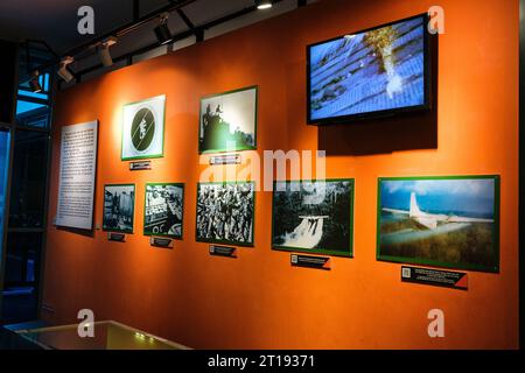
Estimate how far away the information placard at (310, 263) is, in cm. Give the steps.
Edge pixels: (290, 259), (330, 263)
True size ≈ 28.2 cm
Size in the image = √((330 − 290)² + (263 − 259)²) = 40 px
Focal length ≈ 470 px
Distance from the camera = focal length × true size ÷ size in the image = 470 × 28.2 ÷ 40 = 331.4 cm
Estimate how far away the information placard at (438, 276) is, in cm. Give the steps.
Edge pixels: (400, 273), (467, 281)
True size ≈ 38.3 cm
Size in the image = √((467 − 400)² + (281 − 273)²) = 67 px
Distance from the camera = focal length × true size ÷ size in the image = 470 × 38.3 ÷ 67 = 268.7 cm
